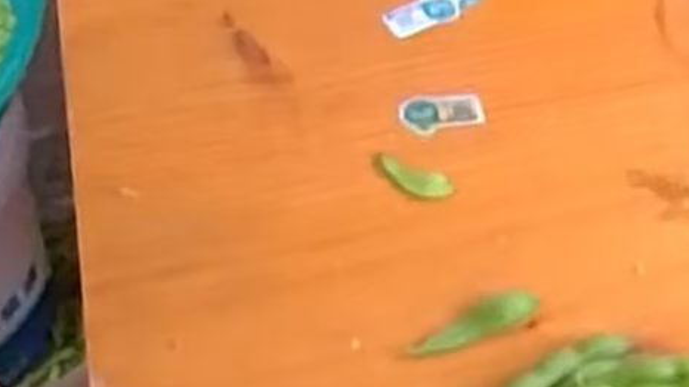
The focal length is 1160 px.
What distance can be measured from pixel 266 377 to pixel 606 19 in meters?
0.23

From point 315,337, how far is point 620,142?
0.505ft

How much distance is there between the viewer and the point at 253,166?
0.48 m

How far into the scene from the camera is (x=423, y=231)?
0.45 meters

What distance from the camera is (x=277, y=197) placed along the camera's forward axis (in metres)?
0.47

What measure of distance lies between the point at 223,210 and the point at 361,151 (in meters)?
0.06

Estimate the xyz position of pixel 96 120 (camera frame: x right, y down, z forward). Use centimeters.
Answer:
(-10.7, -3.1, 49.3)

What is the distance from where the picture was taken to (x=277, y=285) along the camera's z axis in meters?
0.44

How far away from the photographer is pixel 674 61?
1.680 feet

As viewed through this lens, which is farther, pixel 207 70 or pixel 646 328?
pixel 207 70

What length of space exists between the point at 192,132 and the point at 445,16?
0.419 feet

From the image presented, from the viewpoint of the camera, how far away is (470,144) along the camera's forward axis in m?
0.48

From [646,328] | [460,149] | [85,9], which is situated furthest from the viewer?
[85,9]

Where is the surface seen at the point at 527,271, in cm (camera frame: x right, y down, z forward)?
(6.8, 2.9, 43.8)

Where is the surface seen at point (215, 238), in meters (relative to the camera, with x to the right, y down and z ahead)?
(-0.051, 0.018, 0.454)

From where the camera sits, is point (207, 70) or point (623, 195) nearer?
point (623, 195)

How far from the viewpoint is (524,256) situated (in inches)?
17.48

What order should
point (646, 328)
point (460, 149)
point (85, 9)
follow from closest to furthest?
point (646, 328) → point (460, 149) → point (85, 9)

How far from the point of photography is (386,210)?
0.46 m

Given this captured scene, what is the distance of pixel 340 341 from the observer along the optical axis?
42.0 centimetres

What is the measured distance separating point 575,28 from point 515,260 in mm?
131

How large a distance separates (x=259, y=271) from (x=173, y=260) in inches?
1.33
